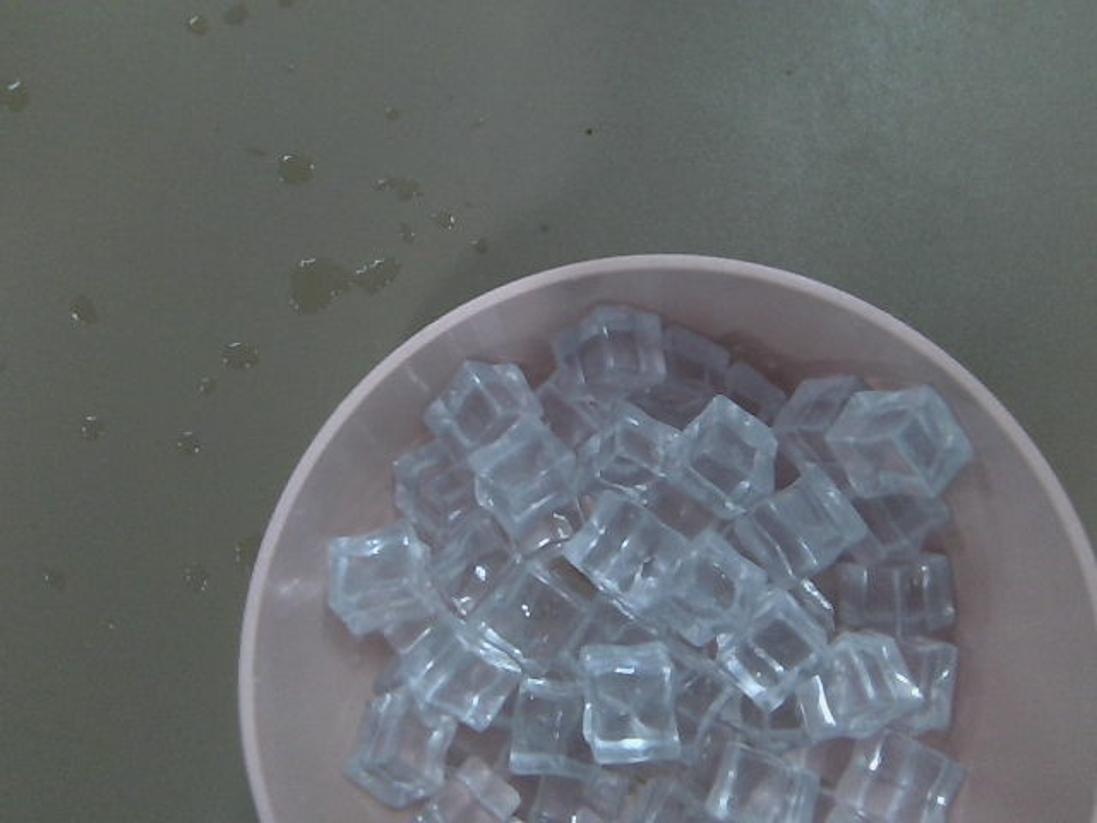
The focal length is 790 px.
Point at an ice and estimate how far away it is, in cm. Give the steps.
Pixel: (897, 441)
Edge pixels: (845, 472), (952, 414)
Span in pixels = √((952 - 845)² + (472 - 414)²) = 122 px
Physical span ≈ 2.9 cm
Depth = focal length × physical span / span in pixels = 790 × 2.9 / 122 = 18.8 cm
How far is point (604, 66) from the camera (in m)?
0.290
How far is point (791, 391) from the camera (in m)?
0.224
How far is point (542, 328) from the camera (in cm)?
21.3
